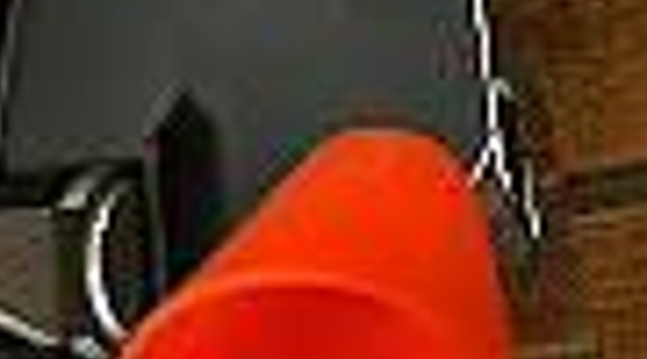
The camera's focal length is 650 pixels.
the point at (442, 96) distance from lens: 42.7 cm
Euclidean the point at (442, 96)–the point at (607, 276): 34.6 cm
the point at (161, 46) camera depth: 53.8 cm
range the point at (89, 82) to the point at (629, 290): 54.7 cm
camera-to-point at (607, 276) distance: 65.0 cm
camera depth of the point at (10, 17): 59.0 cm
